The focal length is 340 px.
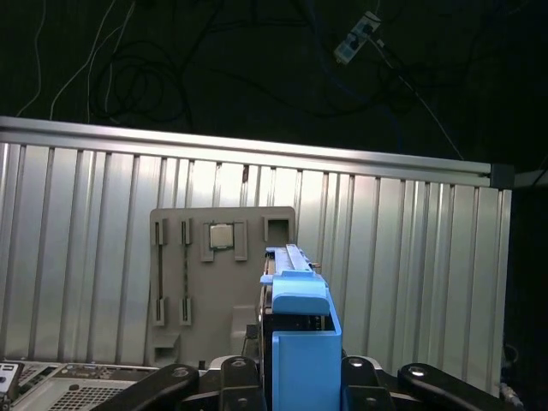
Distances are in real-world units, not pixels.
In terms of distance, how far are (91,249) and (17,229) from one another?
106 mm

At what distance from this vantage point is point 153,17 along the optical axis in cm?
132.4

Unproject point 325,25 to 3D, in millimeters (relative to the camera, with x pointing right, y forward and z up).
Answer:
(209, 1358, 747)

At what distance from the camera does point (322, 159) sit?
1.676 feet

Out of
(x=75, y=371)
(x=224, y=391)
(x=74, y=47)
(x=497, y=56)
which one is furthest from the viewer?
(x=497, y=56)

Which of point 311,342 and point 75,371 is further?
point 75,371

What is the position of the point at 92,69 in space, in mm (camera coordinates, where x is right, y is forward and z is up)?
(-712, 1310, 549)

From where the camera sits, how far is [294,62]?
1.351 m

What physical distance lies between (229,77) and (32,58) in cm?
76.4

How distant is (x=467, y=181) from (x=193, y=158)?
1.383 ft

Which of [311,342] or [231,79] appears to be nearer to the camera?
[311,342]

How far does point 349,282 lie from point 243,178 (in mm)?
223

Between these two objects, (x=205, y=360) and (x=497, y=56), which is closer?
(x=205, y=360)

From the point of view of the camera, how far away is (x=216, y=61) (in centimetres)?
132.9

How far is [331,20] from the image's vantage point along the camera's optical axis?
4.460ft

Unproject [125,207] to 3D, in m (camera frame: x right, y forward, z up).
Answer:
(-0.215, 0.487, 0.004)

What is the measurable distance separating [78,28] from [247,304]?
1392 millimetres

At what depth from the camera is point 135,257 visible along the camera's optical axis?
0.486 m

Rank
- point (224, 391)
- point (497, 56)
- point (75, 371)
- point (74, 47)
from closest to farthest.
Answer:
1. point (224, 391)
2. point (75, 371)
3. point (74, 47)
4. point (497, 56)

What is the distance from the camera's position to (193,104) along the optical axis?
132.2cm

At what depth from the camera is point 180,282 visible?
47.9 cm

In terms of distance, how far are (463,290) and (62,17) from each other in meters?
1.635

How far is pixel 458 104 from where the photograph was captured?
1.410m
